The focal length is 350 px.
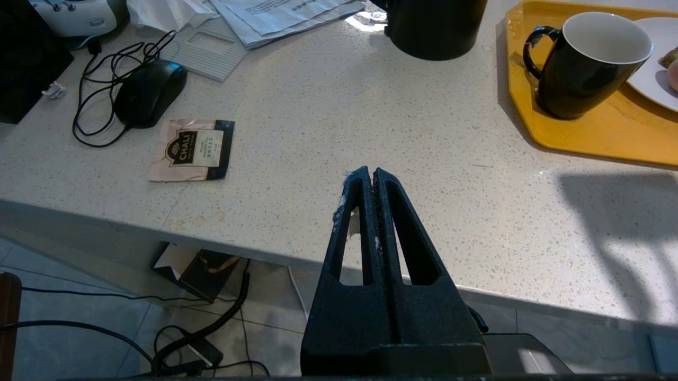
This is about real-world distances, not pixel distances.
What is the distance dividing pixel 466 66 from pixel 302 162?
28.6cm

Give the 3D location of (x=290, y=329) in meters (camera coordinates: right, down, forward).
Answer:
(-0.167, 0.470, 1.178)

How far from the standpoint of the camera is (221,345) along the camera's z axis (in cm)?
115.4

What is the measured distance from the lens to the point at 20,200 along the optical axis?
412 mm

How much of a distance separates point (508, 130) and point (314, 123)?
250mm

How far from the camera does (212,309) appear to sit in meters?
1.238

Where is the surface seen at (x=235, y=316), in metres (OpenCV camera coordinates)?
(-0.365, 0.436, 1.207)

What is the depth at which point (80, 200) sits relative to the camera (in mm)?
408

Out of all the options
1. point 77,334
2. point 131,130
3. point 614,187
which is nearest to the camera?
point 614,187

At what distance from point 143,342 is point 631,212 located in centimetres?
139.1

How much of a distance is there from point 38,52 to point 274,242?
0.448m

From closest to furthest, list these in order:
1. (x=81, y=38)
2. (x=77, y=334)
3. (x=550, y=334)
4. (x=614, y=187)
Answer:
(x=614, y=187) → (x=81, y=38) → (x=550, y=334) → (x=77, y=334)

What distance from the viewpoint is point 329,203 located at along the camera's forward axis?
38.4 centimetres

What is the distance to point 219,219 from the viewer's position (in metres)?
0.382

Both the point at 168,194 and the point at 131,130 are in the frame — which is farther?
the point at 131,130

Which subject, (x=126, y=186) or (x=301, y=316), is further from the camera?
(x=301, y=316)

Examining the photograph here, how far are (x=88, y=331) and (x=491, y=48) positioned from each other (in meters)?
1.509

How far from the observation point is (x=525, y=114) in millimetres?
417

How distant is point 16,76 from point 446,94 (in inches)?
23.07

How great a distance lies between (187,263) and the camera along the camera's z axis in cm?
101.3

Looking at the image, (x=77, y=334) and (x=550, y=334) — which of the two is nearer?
(x=550, y=334)

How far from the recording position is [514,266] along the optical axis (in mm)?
341

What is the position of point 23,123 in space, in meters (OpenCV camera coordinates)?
(-0.438, -0.098, 0.470)
